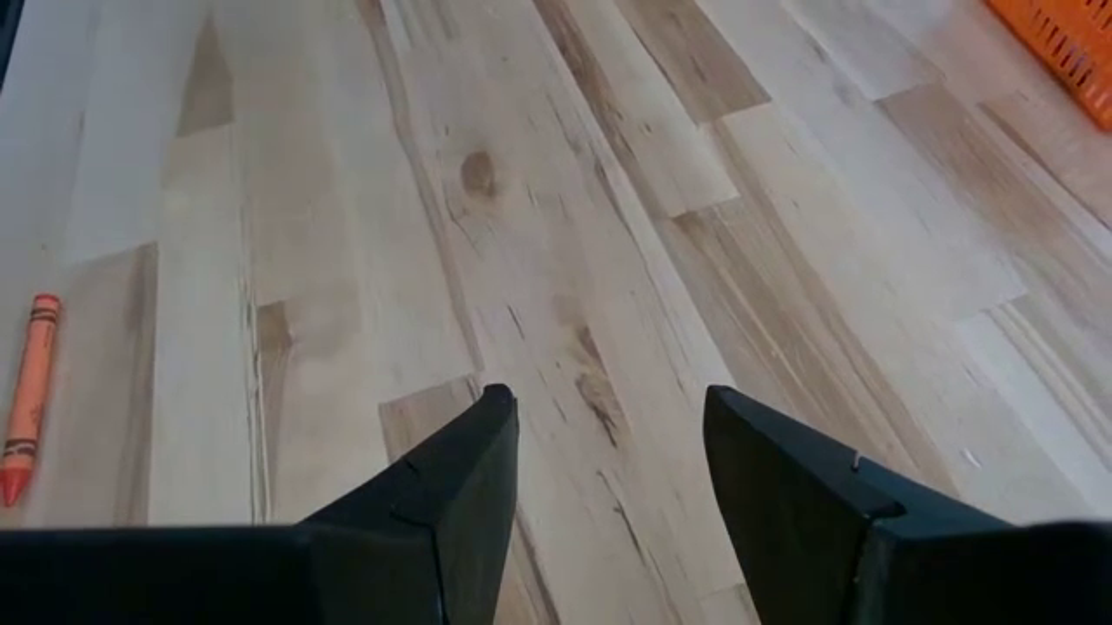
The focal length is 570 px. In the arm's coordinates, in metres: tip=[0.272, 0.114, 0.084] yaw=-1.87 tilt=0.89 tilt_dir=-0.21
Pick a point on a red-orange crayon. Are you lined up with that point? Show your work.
Red-orange crayon: at (25, 422)
Spot straight below the gripper: (630, 507)
Gap right in the picture ≈ -0.234 m
Gap up in the picture ≈ 0.032 m
Picture right, in the arm's axes = (cos(yaw), sin(yaw)) = (cos(-1.87), sin(-1.87)) = (-0.295, -0.956)
Picture up, in the arm's axes = (-sin(yaw), cos(yaw)) = (0.956, -0.295)
Move = gap right × picture right + gap up × picture up = -0.234 × (-0.295, -0.956) + 0.032 × (0.956, -0.295) = (0.100, 0.214) m
Goal = tip + move = (0.272, 0.114) + (0.100, 0.214) = (0.372, 0.328) m
Length of the move = √(0.100² + 0.214²) = 0.236 m
Lined up (within 0.02 m)? 0.236 ≥ 0.02, so no
